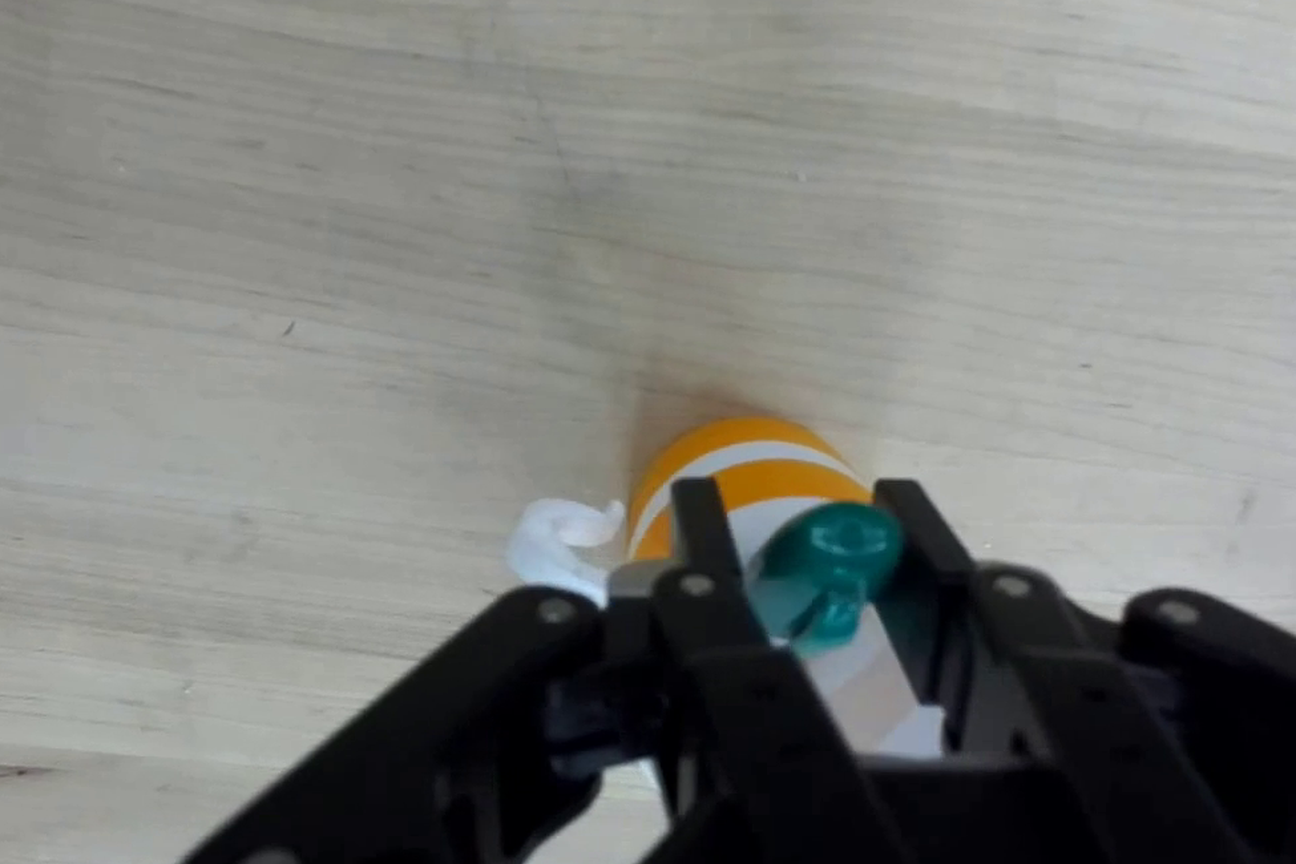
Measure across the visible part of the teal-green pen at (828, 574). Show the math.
Real span ~ 1.9 cm
Edge pixels: (771, 538), (872, 601)
Span in pixels = sqrt((872 - 771)**2 + (601 - 538)**2) = 119 px
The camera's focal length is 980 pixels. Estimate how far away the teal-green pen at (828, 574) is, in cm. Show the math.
Distance = focal length * real span / span in pixels = 980 * 1.9 / 119 = 15.6 cm
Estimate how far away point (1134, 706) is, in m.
0.096
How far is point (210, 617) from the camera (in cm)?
27.5
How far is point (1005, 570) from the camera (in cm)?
13.2
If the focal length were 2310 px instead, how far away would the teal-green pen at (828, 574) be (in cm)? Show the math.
Distance = focal length * real span / span in pixels = 2310 * 1.9 / 119 = 36.9 cm
